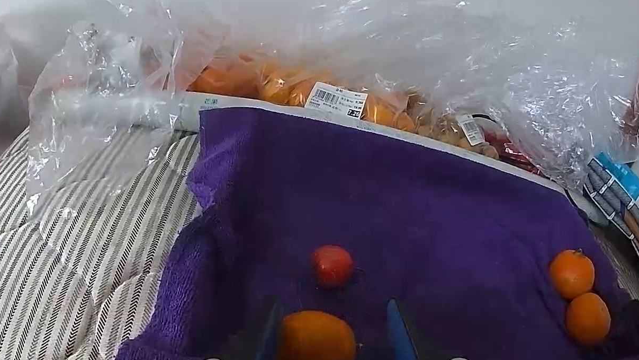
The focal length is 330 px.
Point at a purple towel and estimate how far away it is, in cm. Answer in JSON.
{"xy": [394, 204], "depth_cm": 24.2}
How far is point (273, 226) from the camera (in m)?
0.195
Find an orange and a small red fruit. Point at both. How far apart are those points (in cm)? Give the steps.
Orange: pixel (317, 344), depth ≈ 12.3 cm
Small red fruit: pixel (333, 266), depth ≈ 16.5 cm
Difference across the image ≈ 2.7 cm
Depth difference = 16.5 − 12.3 = 4.2 cm
Straight-line distance = √(difference across the image² + depth difference²) = √(2.7² + 4.2²) = 5.0 cm
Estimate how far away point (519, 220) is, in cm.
27.5
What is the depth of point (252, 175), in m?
0.196
